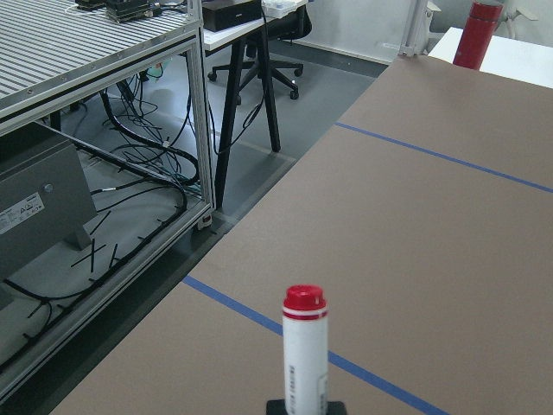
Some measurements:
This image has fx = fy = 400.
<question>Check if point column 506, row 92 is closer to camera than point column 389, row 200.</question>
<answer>No</answer>
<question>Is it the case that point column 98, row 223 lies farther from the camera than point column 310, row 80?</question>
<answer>No</answer>
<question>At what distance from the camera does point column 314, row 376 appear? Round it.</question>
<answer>5 inches</answer>
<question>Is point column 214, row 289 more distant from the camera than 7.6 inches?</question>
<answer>Yes</answer>
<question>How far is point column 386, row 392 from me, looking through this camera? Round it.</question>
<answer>14 inches</answer>
